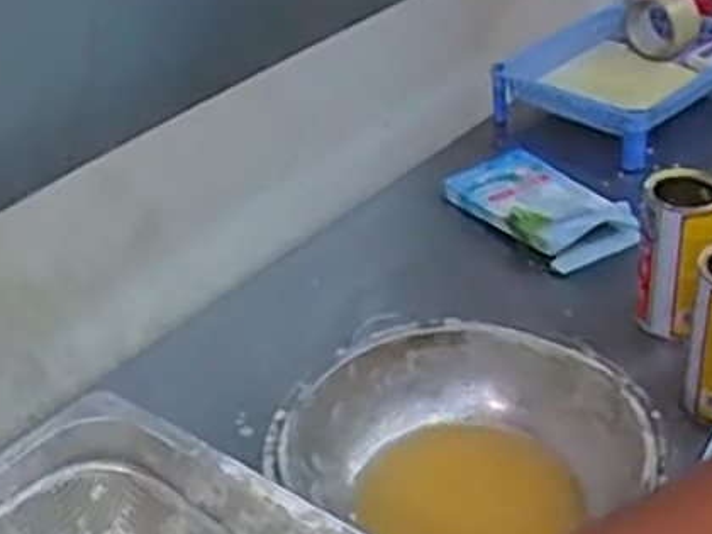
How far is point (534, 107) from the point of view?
130.7 centimetres

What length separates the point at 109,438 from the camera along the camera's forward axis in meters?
0.721

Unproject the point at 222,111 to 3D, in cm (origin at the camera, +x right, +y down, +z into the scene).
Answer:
(-16.8, -19.7, 131.0)

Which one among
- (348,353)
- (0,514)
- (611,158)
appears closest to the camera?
(0,514)

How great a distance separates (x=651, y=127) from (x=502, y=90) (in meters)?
0.202

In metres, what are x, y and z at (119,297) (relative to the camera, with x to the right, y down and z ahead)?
(-0.299, 0.038, 1.321)

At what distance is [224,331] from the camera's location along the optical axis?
1009 millimetres

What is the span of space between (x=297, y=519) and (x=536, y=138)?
0.825m

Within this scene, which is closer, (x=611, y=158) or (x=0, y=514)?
(x=0, y=514)

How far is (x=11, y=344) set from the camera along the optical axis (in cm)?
121.3

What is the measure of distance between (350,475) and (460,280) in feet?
1.015

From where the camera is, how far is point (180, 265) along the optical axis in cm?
137.1

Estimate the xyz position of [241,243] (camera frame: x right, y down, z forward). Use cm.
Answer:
(-15.5, -3.3, 141.4)

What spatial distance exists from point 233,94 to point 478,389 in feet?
2.056

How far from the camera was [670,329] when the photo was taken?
96.0 cm

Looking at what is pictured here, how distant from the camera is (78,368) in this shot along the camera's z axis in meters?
1.289

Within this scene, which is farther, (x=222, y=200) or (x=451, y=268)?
(x=222, y=200)

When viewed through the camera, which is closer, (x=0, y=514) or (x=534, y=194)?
(x=0, y=514)

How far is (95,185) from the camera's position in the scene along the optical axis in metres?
1.245

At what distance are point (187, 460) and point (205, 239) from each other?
2.316ft

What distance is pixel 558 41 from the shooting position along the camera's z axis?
137.4cm

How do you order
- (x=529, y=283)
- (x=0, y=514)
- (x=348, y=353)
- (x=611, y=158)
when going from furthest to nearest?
(x=611, y=158)
(x=529, y=283)
(x=348, y=353)
(x=0, y=514)

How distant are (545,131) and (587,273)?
1.145 feet
